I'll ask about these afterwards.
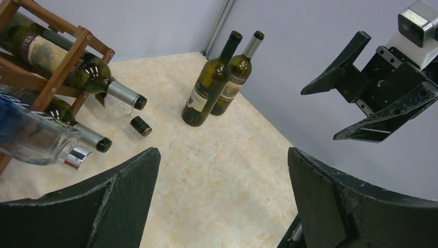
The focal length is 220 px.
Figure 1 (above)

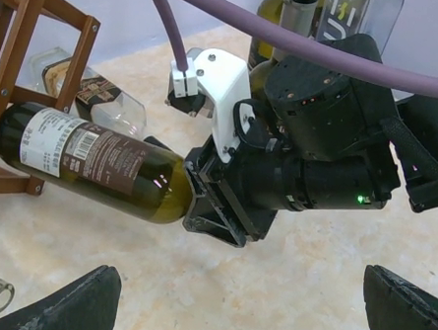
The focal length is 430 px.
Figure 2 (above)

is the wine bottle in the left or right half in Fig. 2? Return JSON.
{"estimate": "left"}
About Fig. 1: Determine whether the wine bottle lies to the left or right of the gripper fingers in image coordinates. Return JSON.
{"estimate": "left"}
